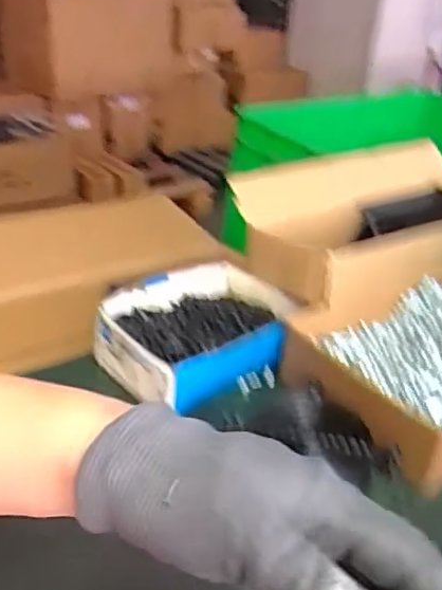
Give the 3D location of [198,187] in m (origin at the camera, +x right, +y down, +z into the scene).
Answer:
(-0.098, -0.458, 2.807)

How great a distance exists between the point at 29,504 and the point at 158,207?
0.836m

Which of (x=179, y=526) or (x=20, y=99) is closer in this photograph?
(x=179, y=526)

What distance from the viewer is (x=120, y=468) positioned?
22.3 centimetres

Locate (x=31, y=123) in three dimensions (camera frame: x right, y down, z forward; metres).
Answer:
(-0.669, -0.603, 2.316)

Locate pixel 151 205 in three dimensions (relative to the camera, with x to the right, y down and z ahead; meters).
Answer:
(-0.114, -0.146, 1.074)

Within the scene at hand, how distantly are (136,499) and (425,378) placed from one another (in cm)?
36.8

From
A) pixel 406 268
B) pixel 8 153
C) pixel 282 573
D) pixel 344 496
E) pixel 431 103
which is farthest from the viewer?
pixel 8 153

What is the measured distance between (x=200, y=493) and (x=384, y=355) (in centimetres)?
36.7

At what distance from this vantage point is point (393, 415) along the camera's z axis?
44.0 cm

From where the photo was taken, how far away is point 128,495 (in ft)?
0.710

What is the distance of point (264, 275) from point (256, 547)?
1.385 feet

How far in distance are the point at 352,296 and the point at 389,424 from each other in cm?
14.4

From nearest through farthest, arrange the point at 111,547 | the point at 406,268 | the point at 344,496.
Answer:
1. the point at 344,496
2. the point at 111,547
3. the point at 406,268

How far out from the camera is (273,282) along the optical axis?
600 mm

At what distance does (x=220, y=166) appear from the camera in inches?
110.19

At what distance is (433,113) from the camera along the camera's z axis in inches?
53.82

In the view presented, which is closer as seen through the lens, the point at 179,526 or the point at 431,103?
the point at 179,526

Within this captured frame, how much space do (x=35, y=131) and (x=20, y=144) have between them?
6.9 centimetres

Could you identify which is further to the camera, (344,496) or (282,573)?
(344,496)

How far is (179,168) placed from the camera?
2.771 metres

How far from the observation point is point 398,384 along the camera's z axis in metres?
0.525

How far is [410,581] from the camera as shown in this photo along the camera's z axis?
0.707ft
